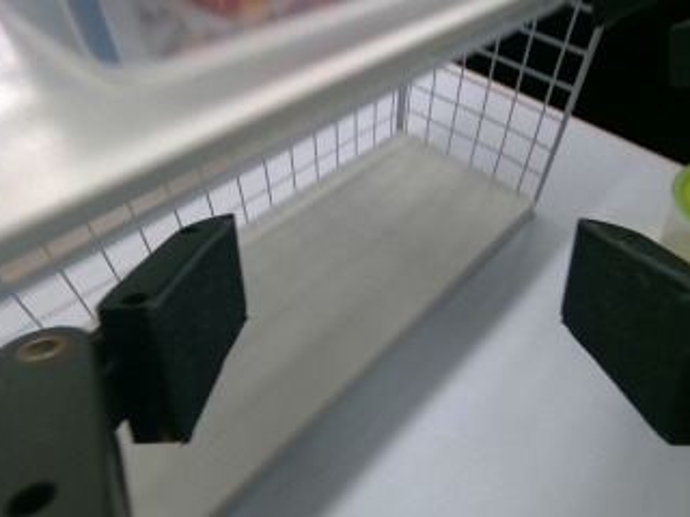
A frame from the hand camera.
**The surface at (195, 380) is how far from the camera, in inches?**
3.4

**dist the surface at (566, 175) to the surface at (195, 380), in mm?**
427

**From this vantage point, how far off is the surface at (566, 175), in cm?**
42.9

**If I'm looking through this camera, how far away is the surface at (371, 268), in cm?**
33.7

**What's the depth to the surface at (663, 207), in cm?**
40.1

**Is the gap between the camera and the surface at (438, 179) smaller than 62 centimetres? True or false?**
true

